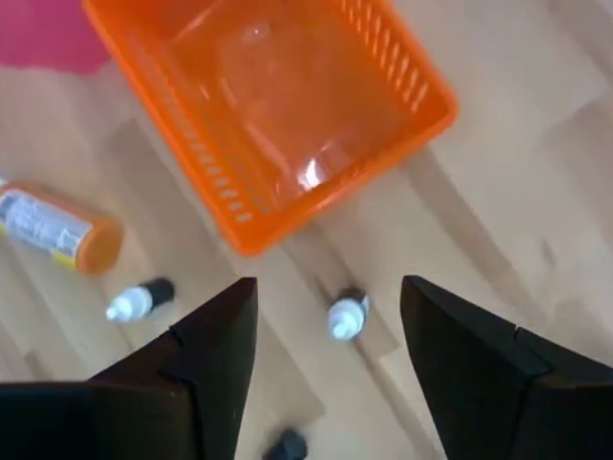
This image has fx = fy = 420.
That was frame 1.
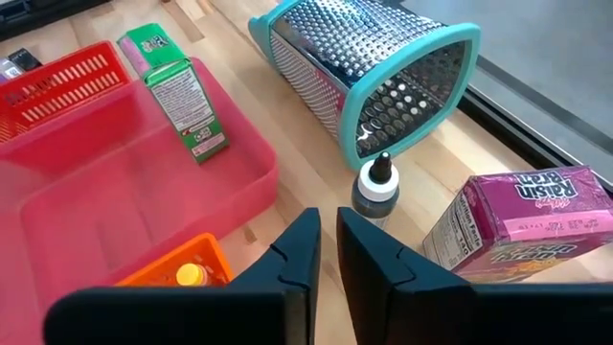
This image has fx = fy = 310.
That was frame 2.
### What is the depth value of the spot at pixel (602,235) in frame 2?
From the look of it, the spot at pixel (602,235) in frame 2 is 159 mm from the camera.

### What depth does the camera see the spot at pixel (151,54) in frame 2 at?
Seen from the camera, the spot at pixel (151,54) in frame 2 lies at a depth of 250 mm.

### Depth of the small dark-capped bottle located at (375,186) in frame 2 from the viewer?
Seen from the camera, the small dark-capped bottle located at (375,186) in frame 2 lies at a depth of 212 mm.

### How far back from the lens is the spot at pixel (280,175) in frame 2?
Relative to the camera, the spot at pixel (280,175) in frame 2 sits at a depth of 332 mm.

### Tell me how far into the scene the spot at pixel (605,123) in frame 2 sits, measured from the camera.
The image puts the spot at pixel (605,123) in frame 2 at a depth of 1407 mm.

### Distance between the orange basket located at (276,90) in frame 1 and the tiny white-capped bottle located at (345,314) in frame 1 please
The orange basket located at (276,90) in frame 1 and the tiny white-capped bottle located at (345,314) in frame 1 are 128 mm apart.

